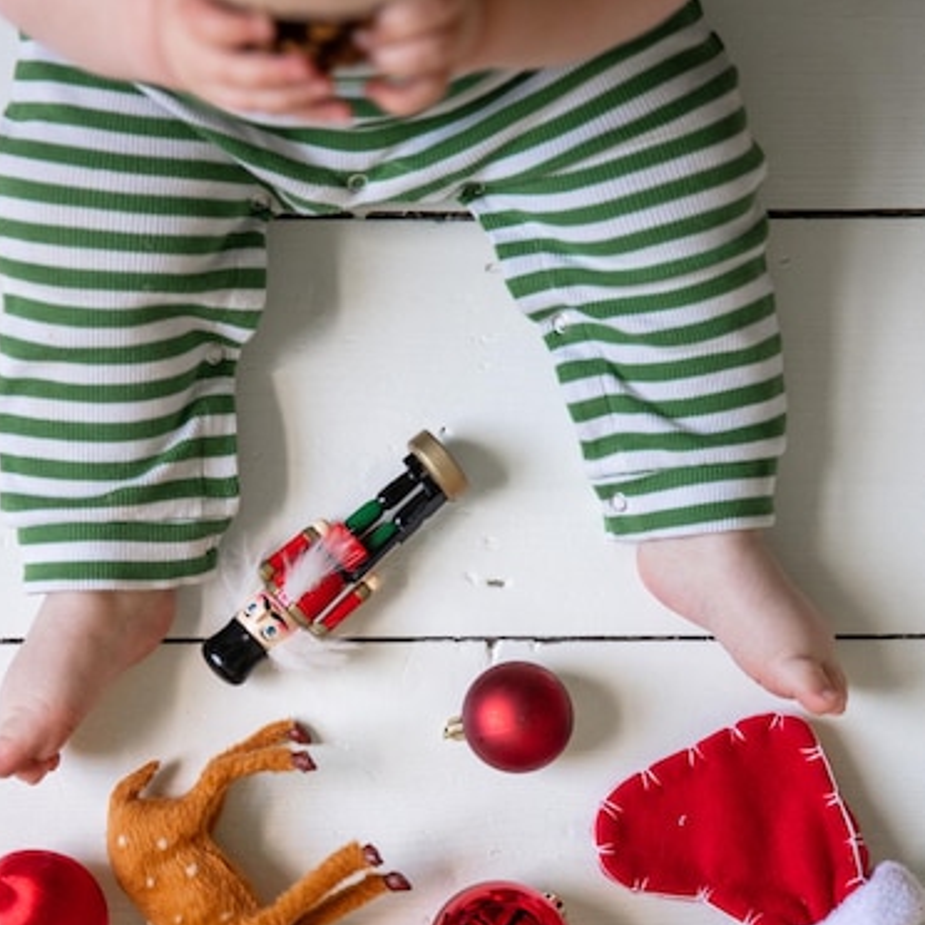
(1) What is the length of the nutcracker figurine near (334,563) at its widest or tallest, whichever is longer? Measure in inches. Reply in plain English.
Solution: It's about 5.0 inches long.
(2) Estimate, in the real 3D scene, the distance from the nutcracker figurine near (334,563) to the red christmas bauble near (33,923). Measure in inches. Reply in plain English.
Solution: Looks like 7.2 inches.
(3) Could a parallel gripper set to 0.9 inches close around the nutcracker figurine near (334,563)?
Solution: No
